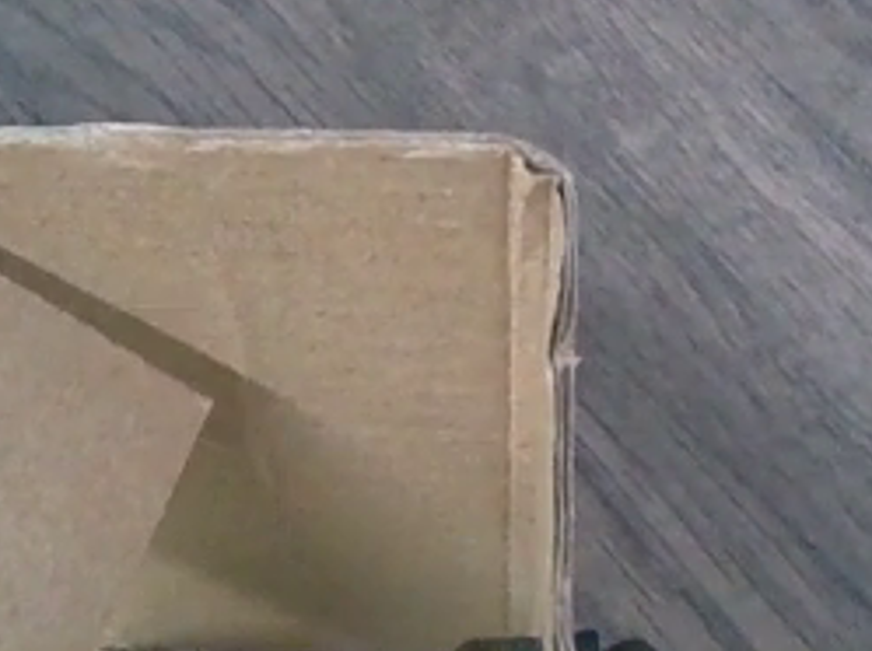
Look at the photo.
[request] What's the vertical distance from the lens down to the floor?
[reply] 18.4 cm.
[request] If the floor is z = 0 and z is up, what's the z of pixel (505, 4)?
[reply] 0.0 cm.
